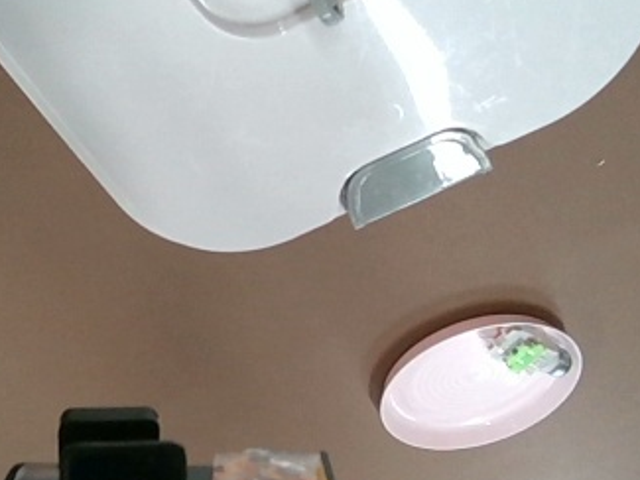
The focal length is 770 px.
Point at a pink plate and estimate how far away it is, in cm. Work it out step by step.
Location: (461, 390)
Opposite edges: (381, 409), (580, 352)
Size in pixels = √((580 − 381)² + (409 − 352)²) = 207 px
Real size ≈ 18.1 cm
Distance = focal length × real size ÷ size in pixels = 770 × 18.1 ÷ 207 = 67.3 cm
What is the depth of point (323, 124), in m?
0.306
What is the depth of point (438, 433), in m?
0.743
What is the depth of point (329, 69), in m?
0.290
